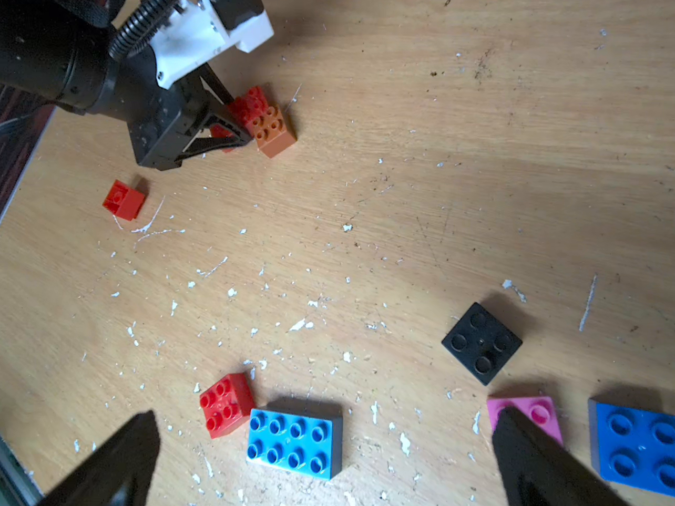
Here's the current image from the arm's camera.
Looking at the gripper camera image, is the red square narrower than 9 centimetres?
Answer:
Yes
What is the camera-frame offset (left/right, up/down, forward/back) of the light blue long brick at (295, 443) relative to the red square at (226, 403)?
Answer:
5.3 centimetres right, 1.0 centimetres down, 3.0 centimetres back
